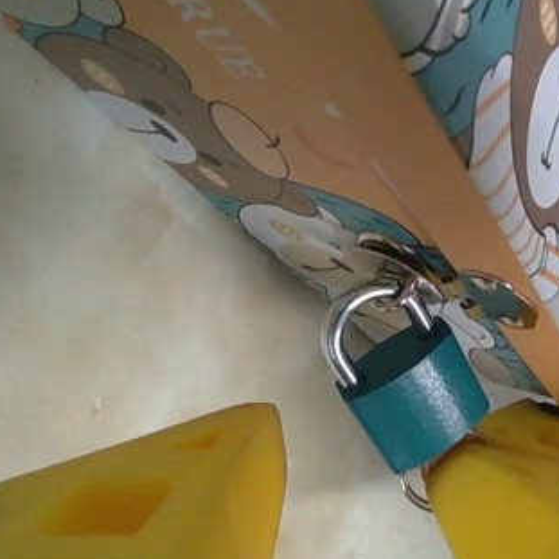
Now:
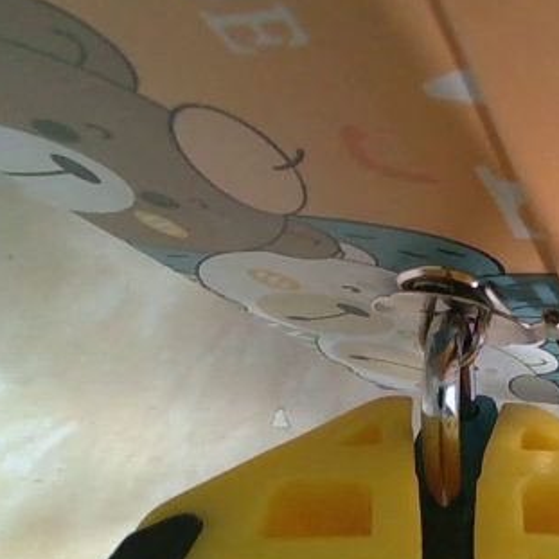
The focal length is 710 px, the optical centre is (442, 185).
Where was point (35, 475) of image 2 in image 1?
hidden
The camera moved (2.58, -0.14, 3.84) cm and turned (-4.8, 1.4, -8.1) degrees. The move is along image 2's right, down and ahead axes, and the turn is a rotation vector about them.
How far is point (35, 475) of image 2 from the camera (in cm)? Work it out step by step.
Match in image 1: hidden, so can't triangulate
Depth ≈ 14.2 cm
